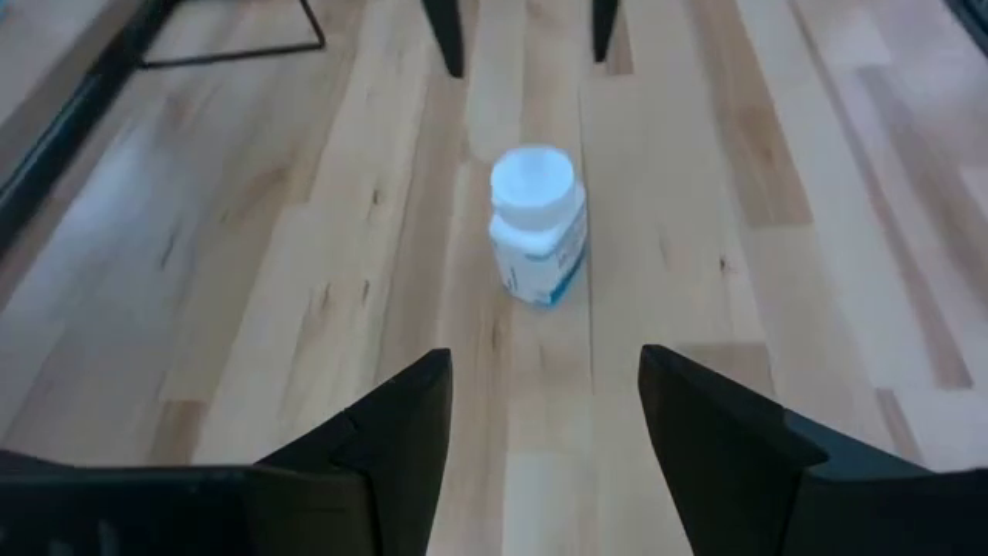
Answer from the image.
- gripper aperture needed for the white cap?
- 0.038m
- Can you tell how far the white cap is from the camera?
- 0.232m
